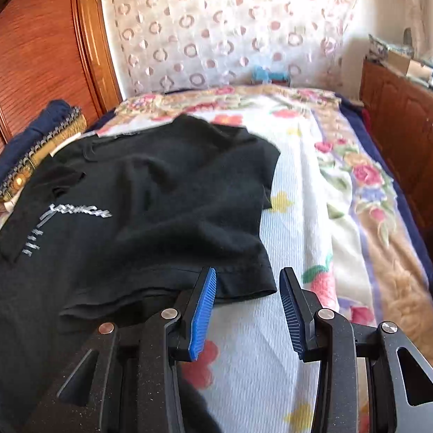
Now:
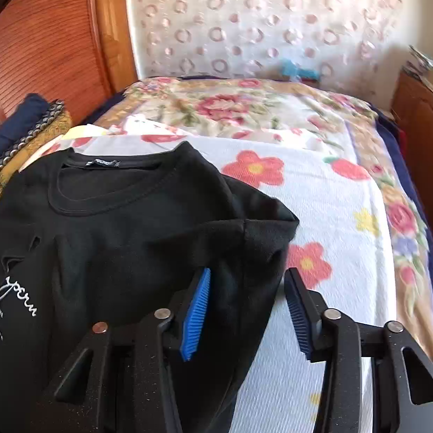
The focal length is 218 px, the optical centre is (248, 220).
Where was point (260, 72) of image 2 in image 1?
[234, 81]
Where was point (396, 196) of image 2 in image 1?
[360, 159]
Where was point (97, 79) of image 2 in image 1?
[88, 100]
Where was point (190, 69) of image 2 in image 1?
[170, 85]
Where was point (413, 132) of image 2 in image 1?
[382, 113]
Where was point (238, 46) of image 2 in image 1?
[212, 59]
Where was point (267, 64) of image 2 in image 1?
[240, 73]
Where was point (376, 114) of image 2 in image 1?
[340, 100]
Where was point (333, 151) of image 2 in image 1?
[300, 132]
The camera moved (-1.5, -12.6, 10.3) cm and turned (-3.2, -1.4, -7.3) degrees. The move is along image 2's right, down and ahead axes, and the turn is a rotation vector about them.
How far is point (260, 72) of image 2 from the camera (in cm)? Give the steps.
Same point in image 1: (234, 81)
Lens distortion: too large to triangulate
Depth by eye ≈ 154.5 cm
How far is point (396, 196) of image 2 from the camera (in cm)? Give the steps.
Same point in image 1: (360, 159)
Lens distortion: too large to triangulate
Depth by eye ≈ 55.4 cm
